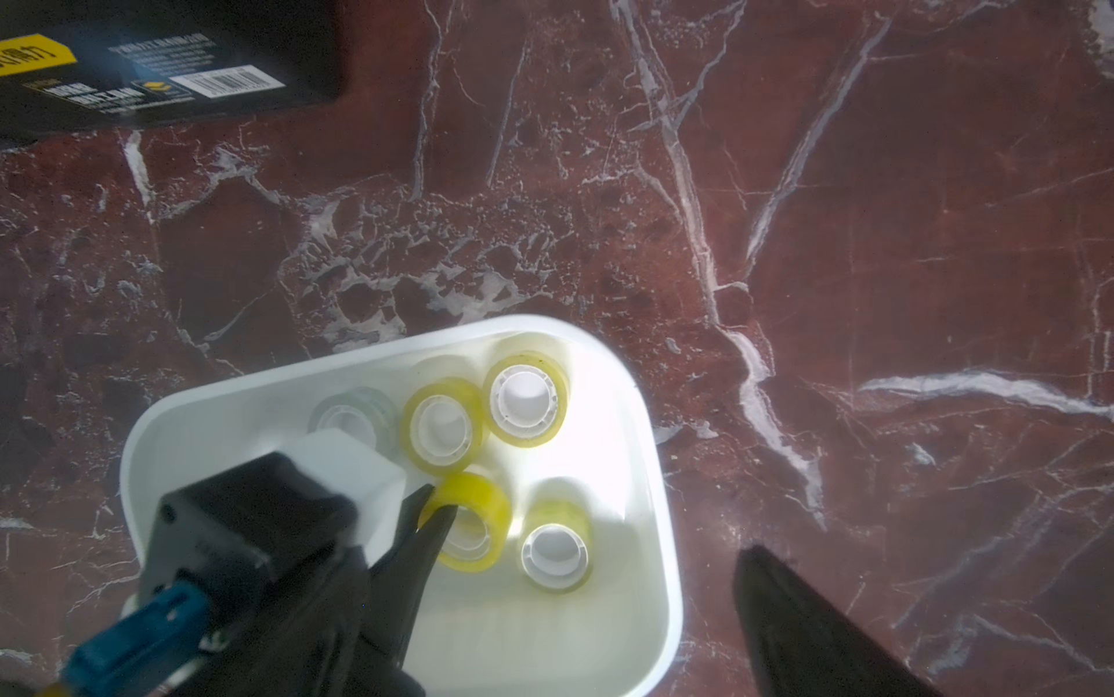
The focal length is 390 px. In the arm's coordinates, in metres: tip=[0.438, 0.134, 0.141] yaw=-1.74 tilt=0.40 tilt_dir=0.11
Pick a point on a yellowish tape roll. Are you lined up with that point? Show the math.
Yellowish tape roll: pixel (470, 553)
Where the gripper would land: (575, 422)
Offset right in the picture ≈ -0.056 m
Offset up in the picture ≈ -0.066 m
Picture right, in the arm's axes = (cos(yaw), sin(yaw)) = (cos(-1.74), sin(-1.74)) = (-0.168, -0.986)
Picture up, in the arm's axes = (-sin(yaw), cos(yaw)) = (0.986, -0.168)
Move = offset right × picture right + offset up × picture up = -0.056 × (-0.168, -0.986) + (-0.066) × (0.986, -0.168) = (-0.056, 0.066) m
Goal = tip + move = (0.438, 0.134) + (-0.056, 0.066) = (0.382, 0.200) m
Length of the move = √((-0.056)² + 0.066²) = 0.087 m
Lined up (within 0.02 m)? 0.087 ≥ 0.02, so no
